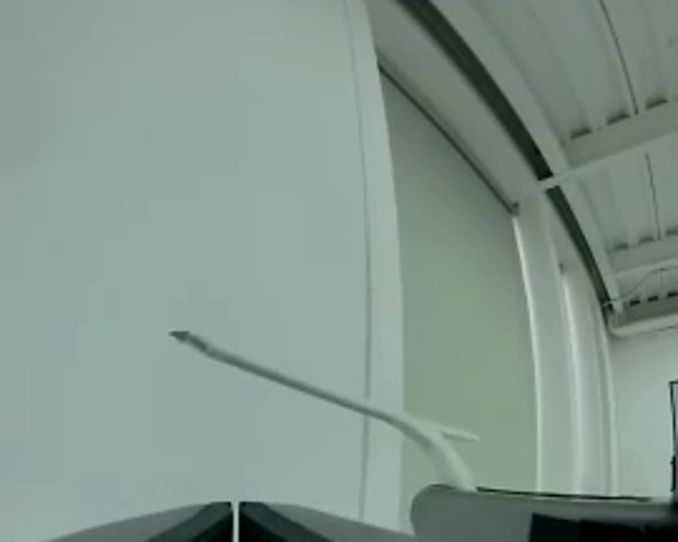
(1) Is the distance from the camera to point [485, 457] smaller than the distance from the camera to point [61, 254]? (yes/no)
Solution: no
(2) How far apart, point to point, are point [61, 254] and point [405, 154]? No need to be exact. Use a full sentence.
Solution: The estimated distance from point [405, 154] to point [61, 254] is 1.2 meters.
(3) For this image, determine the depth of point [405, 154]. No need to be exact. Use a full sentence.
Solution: In camera coordinates, point [405, 154] has a depth of 1.4 meters.
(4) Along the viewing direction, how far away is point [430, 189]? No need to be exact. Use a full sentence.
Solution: The camera depth at point [430, 189] is 1.4 meters.
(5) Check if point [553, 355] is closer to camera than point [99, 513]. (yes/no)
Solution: no
